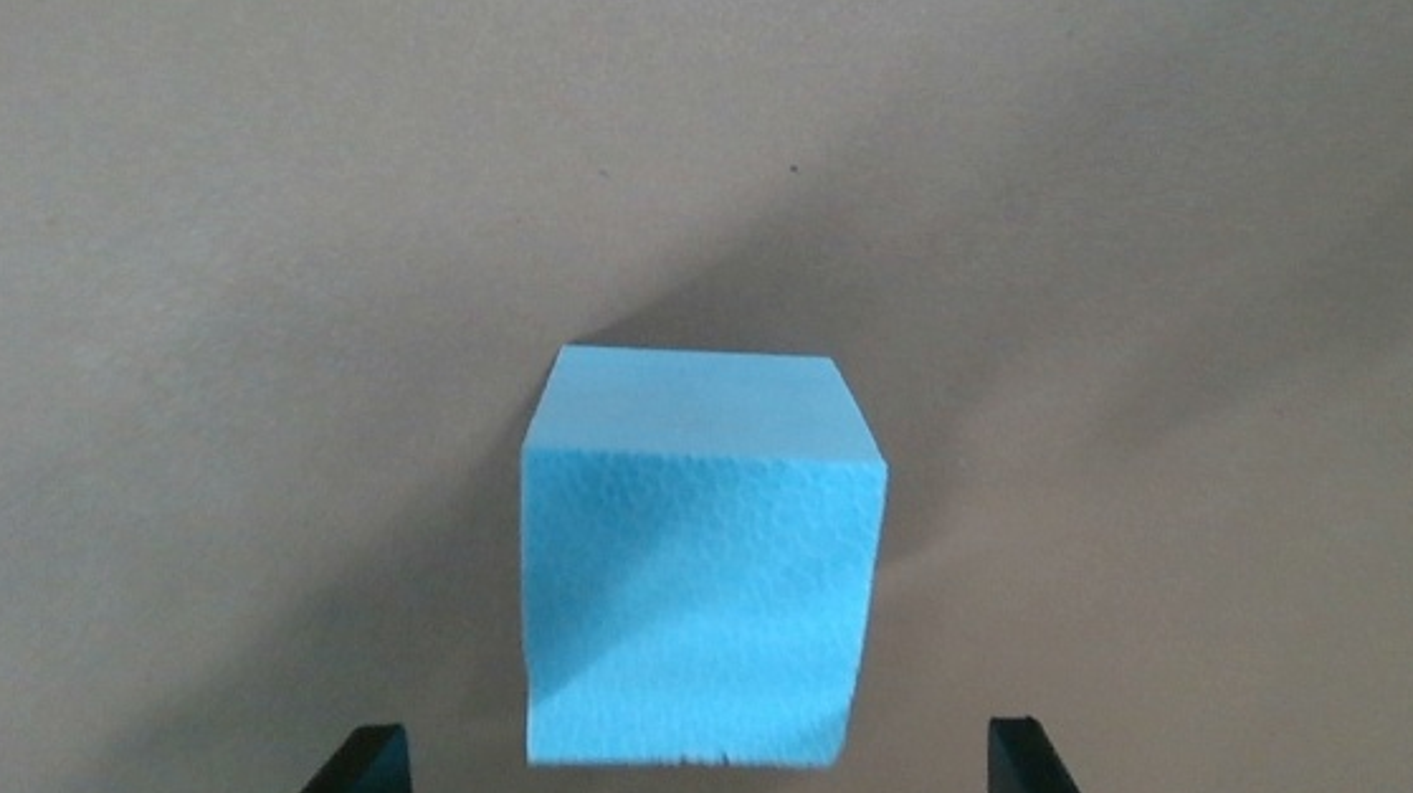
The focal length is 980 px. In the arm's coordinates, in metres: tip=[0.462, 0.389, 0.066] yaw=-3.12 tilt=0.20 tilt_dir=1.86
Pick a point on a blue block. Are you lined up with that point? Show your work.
Blue block: pixel (702, 561)
Going straight down, the gripper lands at: (701, 726)
Error right in the image ~ 0.002 m
Error up in the image ~ 0.033 m
Image right, in the arm's axes = (cos(yaw), sin(yaw)) = (cos(-3.12), sin(-3.12)) = (-1.000, -0.022)
Image up, in the arm's axes = (-sin(yaw), cos(yaw)) = (0.022, -1.000)
Move = error right * image right + error up * image up = 0.002 * (-1.000, -0.022) + 0.033 * (0.022, -1.000) = (-0.001, -0.033) m
Target = tip + move = (0.462, 0.389) + (-0.001, -0.033) = (0.461, 0.356) m
Length of the move = sqrt((-0.001)**2 + (-0.033)**2) = 0.033 m
Lined up (within 0.02 m)? 0.033 >= 0.02, so no
